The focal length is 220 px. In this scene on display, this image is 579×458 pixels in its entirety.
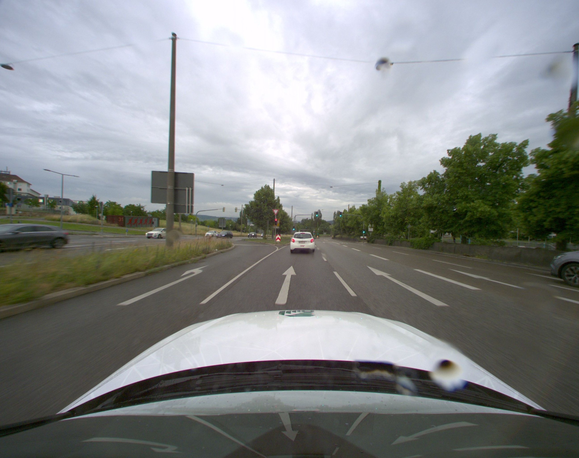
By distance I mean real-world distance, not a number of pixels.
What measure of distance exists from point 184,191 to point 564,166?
1748cm

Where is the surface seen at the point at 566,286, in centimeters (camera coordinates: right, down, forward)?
(817, 173, 648)

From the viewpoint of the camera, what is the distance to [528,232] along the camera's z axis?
11566mm

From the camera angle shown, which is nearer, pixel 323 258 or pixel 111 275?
pixel 111 275

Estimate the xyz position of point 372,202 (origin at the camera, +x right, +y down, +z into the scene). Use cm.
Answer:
(1365, -428, 3769)

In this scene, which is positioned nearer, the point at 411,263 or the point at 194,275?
the point at 194,275

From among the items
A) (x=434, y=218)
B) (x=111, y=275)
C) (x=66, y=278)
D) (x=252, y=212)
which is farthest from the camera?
(x=252, y=212)

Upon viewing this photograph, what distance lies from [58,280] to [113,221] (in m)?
59.6

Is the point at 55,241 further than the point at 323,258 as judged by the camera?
Yes

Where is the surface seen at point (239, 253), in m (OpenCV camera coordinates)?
(-3.70, 1.70, 14.72)

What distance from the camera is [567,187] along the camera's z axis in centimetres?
890

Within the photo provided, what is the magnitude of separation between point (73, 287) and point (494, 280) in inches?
472

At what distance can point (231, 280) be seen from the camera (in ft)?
21.6

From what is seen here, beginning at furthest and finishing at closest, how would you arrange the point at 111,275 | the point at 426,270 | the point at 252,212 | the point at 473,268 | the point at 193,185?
the point at 252,212 → the point at 193,185 → the point at 473,268 → the point at 426,270 → the point at 111,275

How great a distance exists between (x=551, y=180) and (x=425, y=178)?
11.1m

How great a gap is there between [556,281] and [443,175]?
13576mm

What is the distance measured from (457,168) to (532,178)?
8.02 metres

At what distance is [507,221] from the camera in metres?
14.9

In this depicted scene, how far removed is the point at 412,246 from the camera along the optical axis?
77.2 feet

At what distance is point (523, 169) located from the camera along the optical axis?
53.3ft

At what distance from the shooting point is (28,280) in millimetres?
4644

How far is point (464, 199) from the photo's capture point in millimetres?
16836

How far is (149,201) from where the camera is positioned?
12035 mm
